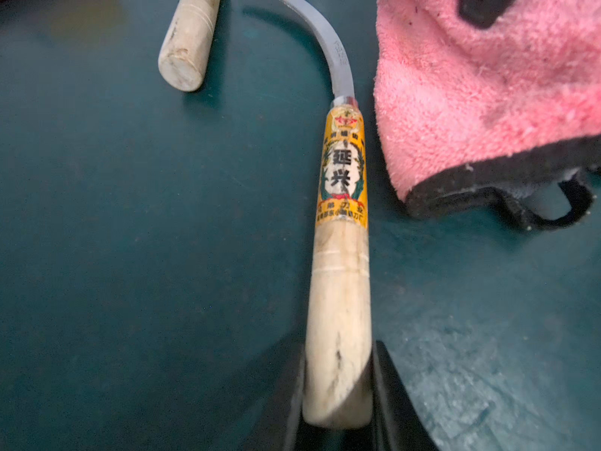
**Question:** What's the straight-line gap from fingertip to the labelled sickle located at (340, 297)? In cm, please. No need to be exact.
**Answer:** 3 cm.

